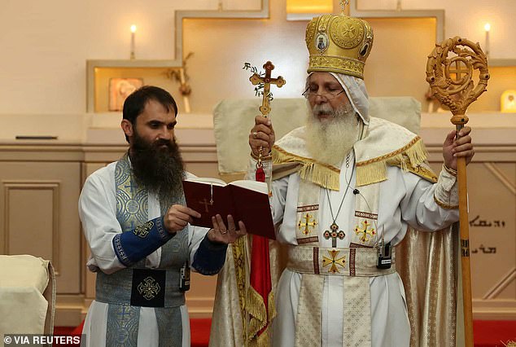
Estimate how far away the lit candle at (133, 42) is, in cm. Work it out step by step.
Edges: (133, 24), (132, 59)
True span ≈ 31.5 cm
Span in the image = √((133 - 132)² + (59 - 24)²) = 35 px
Focal length ≈ 830 px
Depth = focal length · true span / span in the image = 830 · 31.5 / 35 = 747.0 cm
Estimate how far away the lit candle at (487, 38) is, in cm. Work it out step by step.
Edges: (487, 22), (487, 57)
True span ≈ 30.4 cm
Span in the image = 57 - 22 = 35 px
Depth = focal length · true span / span in the image = 830 · 30.4 / 35 = 720.9 cm
